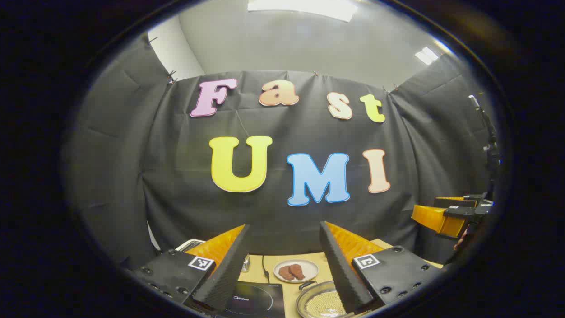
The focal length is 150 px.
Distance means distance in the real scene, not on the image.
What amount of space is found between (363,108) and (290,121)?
57.5 centimetres

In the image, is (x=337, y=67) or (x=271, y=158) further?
(x=337, y=67)

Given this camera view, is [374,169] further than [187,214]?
Yes

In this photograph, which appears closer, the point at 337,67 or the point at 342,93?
the point at 342,93

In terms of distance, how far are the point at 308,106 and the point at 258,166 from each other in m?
0.505

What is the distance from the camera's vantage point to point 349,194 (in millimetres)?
754

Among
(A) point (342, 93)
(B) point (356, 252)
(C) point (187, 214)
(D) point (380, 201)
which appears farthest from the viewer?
(A) point (342, 93)

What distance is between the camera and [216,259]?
0.066 metres

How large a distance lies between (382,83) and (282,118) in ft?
7.041

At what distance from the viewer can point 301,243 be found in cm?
70.7

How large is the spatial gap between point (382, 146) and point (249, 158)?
2.880 ft

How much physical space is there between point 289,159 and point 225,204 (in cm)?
44.0

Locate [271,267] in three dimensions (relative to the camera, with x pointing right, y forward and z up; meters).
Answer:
(-0.053, 0.533, -0.619)

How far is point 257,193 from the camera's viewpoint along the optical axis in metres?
0.717

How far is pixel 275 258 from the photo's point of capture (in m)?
0.620

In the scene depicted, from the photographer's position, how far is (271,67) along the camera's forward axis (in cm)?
167.8

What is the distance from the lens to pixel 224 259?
67mm

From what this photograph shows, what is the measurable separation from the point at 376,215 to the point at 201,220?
3.590 ft

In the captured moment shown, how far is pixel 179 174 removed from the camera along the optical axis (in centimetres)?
68.0

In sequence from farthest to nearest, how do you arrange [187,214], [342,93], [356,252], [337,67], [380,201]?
[337,67], [342,93], [380,201], [187,214], [356,252]

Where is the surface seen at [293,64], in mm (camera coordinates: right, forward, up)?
(155, 1604, 1499)

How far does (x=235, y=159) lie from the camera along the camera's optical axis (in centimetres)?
74.0

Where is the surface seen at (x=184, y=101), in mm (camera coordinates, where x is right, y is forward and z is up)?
(-673, 750, 454)
